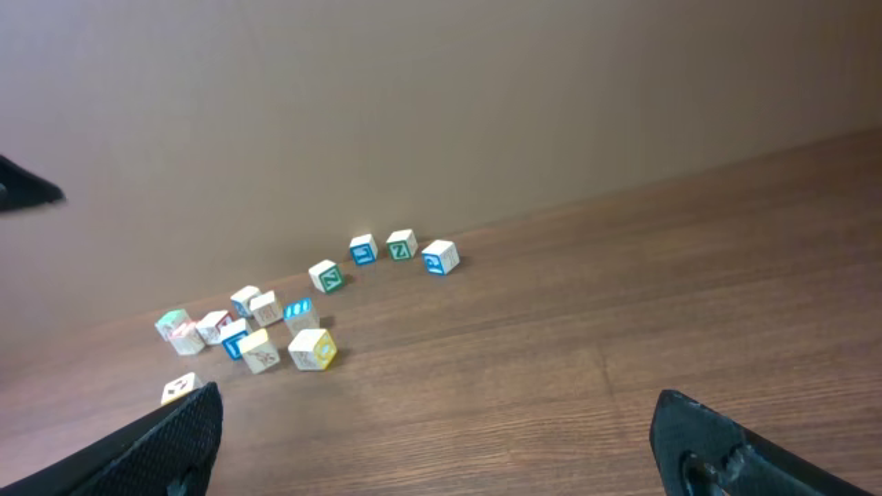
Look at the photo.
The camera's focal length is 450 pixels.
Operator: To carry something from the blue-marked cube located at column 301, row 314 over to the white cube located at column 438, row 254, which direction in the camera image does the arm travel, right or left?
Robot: Right.
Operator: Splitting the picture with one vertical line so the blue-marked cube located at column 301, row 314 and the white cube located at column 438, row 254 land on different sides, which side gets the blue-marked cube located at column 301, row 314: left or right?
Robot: Left.
